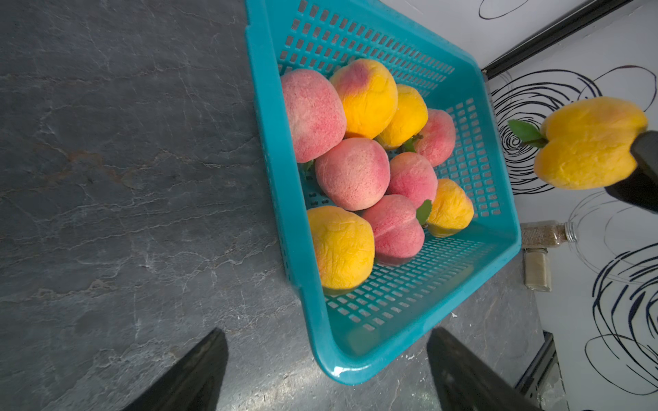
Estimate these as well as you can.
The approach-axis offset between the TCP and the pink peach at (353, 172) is 143mm.
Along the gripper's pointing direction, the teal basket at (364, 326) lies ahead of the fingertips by 47mm.
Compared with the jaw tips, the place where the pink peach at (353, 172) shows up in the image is higher.
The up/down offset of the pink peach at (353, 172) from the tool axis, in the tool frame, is 19mm up.
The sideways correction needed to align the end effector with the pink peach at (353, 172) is 24mm to the right.
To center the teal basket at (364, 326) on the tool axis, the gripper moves 26mm to the right and 55mm down.
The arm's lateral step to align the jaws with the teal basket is 26mm to the right.
